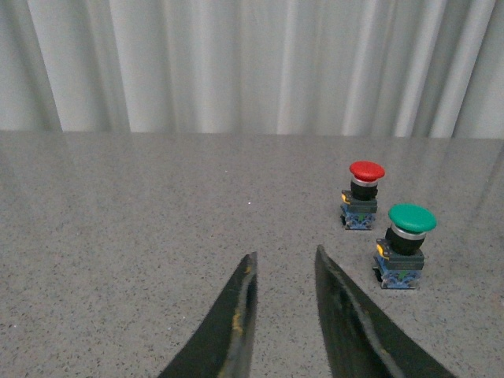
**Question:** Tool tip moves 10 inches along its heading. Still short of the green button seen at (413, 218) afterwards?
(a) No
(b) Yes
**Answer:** (a)

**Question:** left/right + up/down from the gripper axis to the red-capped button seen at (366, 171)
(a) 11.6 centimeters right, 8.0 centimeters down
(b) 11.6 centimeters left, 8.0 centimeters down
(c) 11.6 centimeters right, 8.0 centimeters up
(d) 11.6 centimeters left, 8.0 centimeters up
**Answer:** (a)

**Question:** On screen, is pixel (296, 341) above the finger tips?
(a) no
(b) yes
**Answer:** (a)

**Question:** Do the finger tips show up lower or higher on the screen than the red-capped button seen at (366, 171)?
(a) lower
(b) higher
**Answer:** (a)

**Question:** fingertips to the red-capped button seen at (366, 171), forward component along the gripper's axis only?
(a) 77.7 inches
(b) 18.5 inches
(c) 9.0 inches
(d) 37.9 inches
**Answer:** (c)

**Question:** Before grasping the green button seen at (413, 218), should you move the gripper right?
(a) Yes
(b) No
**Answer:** (a)

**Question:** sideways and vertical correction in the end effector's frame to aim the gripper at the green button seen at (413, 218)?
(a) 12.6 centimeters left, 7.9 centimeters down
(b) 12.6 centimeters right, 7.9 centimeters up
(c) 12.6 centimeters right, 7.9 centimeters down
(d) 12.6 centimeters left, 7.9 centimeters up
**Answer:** (c)

